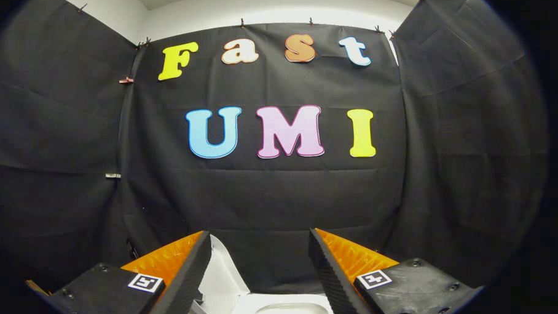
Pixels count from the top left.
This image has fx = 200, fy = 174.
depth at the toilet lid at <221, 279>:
597mm
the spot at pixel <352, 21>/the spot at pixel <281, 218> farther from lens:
the spot at pixel <352, 21>
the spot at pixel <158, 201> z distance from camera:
989mm
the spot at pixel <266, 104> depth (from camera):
1150mm
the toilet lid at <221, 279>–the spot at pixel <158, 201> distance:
666mm
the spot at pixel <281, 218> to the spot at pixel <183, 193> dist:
551mm
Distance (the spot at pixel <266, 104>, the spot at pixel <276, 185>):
537mm
